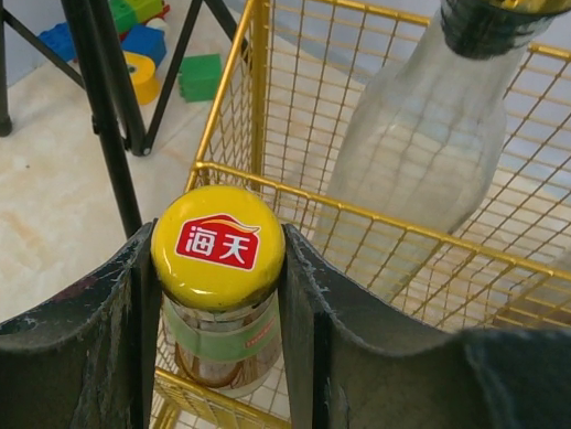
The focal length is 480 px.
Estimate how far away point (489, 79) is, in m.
0.142
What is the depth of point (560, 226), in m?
0.392
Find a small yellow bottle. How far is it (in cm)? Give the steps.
Pixel: (216, 244)
Endpoints: (164, 289), (274, 292)
Span in pixels = √((274 − 164)² + (292 − 289)²) = 110 px
Physical span ≈ 2.7 cm
Distance from the camera = focal length × physical span ÷ span in pixels = 480 × 2.7 ÷ 110 = 11.8 cm
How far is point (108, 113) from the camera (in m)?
0.270
